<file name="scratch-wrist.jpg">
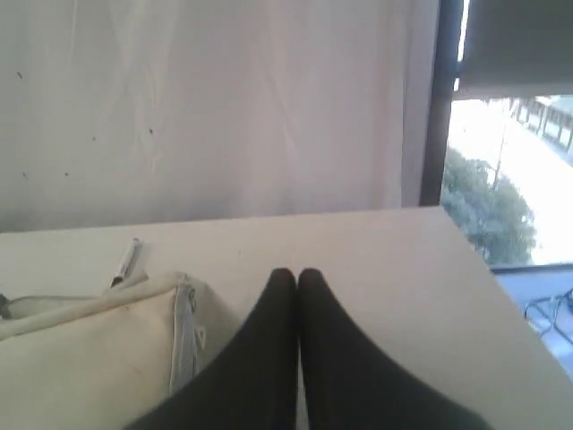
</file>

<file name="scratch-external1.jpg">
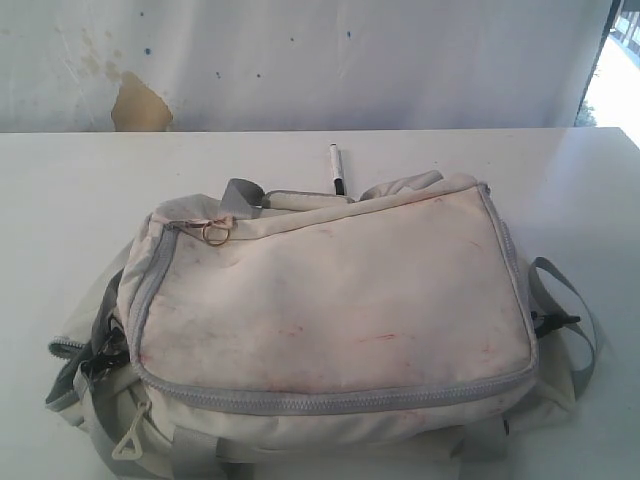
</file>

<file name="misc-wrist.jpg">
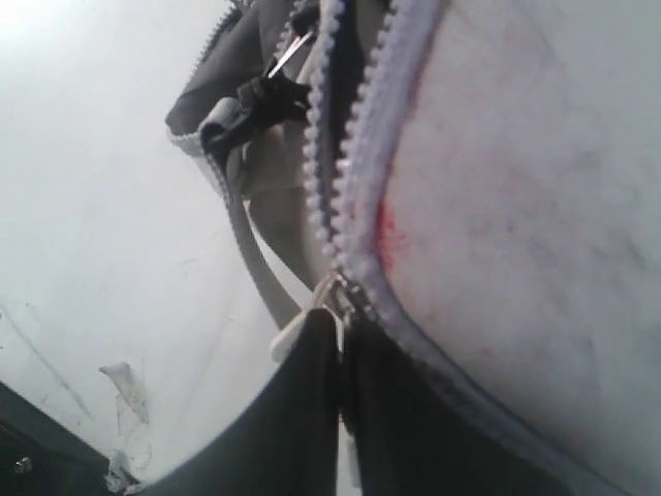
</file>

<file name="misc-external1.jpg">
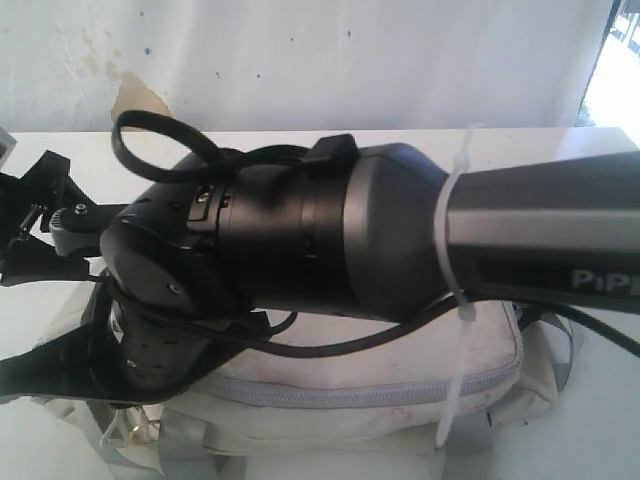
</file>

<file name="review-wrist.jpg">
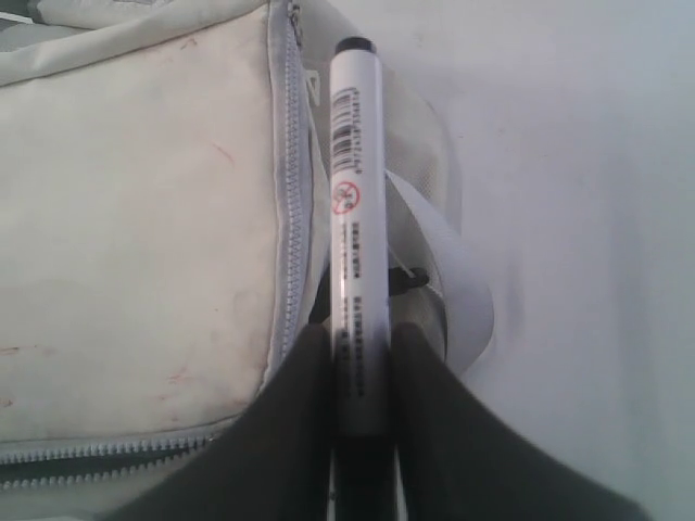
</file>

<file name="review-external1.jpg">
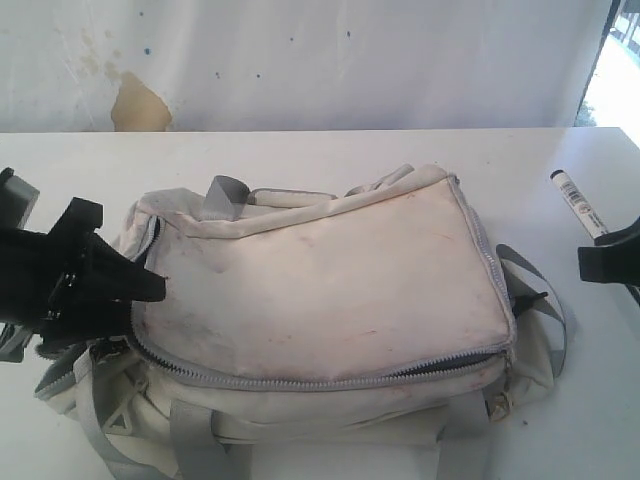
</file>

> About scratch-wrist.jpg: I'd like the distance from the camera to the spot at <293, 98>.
Maybe 70.2 cm.
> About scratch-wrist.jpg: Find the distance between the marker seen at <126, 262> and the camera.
Depth: 67.2 cm.
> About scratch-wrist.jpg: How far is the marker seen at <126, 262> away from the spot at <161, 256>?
The distance is about 5.3 cm.
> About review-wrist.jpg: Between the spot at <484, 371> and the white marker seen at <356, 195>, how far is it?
Roughly 23.5 cm in a straight line.
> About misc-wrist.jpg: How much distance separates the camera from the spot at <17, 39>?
31.4 cm or so.
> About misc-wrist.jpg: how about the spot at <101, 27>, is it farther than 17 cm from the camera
yep
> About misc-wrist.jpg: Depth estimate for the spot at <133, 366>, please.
Somewhere near 27.7 cm.
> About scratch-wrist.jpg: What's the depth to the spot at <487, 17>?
Approximately 74.7 cm.
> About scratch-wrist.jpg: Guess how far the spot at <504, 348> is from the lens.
It's about 46.8 cm away.
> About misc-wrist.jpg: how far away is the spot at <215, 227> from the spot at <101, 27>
That's roughly 13.8 cm.
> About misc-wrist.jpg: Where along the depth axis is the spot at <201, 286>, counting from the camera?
Close to 26.8 cm.
